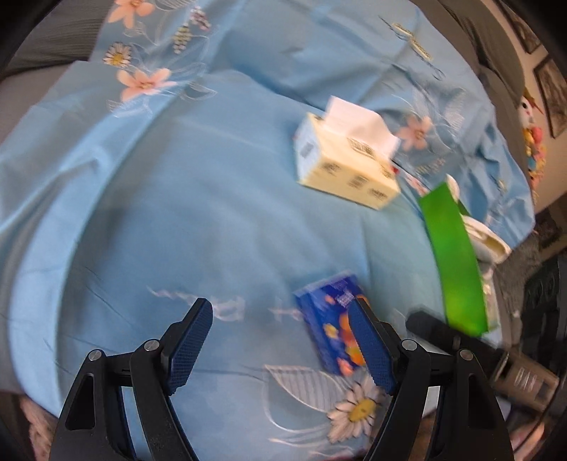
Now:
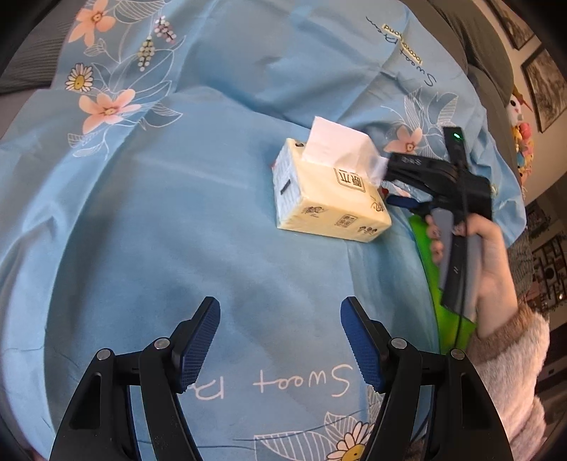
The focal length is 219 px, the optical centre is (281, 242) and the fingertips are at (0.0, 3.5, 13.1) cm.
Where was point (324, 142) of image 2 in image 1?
[340, 117]
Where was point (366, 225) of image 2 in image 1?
[376, 188]
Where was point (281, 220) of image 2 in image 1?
[301, 176]
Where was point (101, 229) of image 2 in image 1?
[142, 172]
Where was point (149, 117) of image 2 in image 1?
[187, 90]
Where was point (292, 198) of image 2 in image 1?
[313, 157]
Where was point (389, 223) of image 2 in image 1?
[397, 191]
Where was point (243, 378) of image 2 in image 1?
[261, 304]
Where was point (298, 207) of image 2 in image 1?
[318, 163]
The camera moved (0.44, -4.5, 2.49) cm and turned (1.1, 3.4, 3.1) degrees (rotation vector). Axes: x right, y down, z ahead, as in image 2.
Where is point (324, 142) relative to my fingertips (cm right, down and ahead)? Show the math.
Same point in image 1: (340, 117)
Lens distortion: too large to triangulate
Depth by eye: about 19.8 cm
Right of the camera: about 4.3 cm
Down from the camera: about -9.9 cm
From the fingertips = (right, down, depth) - fingertips = (4.3, -9.9, 19.8) - (0.0, 3.5, 13.1) = (4.3, -13.4, 6.7) cm
If I closed now, would that point be between the fingertips? no
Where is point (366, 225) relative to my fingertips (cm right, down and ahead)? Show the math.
Same point in image 1: (376, 188)
Lens distortion: too large to triangulate
Depth by eye: about 21.4 cm
Right of the camera: about 8.8 cm
Down from the camera: about -1.8 cm
From the fingertips = (right, down, depth) - fingertips = (8.8, -1.8, 21.4) - (0.0, 3.5, 13.1) = (8.8, -5.3, 8.3) cm
If I closed now, would that point be between the fingertips? no
